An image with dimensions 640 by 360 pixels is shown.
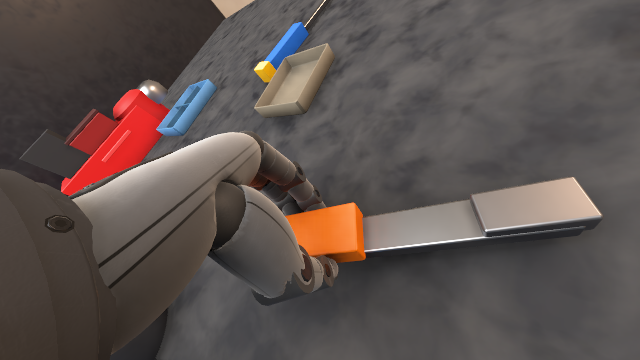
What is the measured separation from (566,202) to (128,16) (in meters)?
1.501

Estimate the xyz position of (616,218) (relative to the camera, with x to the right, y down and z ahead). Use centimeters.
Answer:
(15.9, 2.1, 12.8)

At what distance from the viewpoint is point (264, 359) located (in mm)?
191

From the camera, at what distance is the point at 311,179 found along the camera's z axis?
0.267m

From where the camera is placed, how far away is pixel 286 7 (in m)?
0.669

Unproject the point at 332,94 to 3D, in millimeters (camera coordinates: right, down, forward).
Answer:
(17, -119, 330)

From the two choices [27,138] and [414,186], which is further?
[27,138]

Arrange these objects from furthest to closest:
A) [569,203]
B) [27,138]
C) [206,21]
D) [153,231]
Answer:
[206,21] → [27,138] → [569,203] → [153,231]

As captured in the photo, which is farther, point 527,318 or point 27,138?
point 27,138

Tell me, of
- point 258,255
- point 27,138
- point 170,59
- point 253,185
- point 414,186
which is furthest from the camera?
point 170,59

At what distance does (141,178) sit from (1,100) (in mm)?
1289

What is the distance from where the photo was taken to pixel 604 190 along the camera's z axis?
5.34 inches

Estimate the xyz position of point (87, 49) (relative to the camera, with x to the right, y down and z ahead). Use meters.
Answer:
(-0.924, -0.519, 0.944)

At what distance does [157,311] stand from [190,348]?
239mm

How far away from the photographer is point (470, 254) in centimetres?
15.4

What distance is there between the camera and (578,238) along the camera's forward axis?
0.132m

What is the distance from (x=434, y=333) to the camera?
144 mm

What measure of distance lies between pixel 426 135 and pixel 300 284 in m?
0.177

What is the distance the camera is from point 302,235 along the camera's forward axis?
172 millimetres

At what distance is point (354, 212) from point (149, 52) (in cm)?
138.0

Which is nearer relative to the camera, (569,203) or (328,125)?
(569,203)

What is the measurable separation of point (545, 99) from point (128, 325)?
0.263m

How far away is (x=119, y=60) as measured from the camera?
1.020 metres
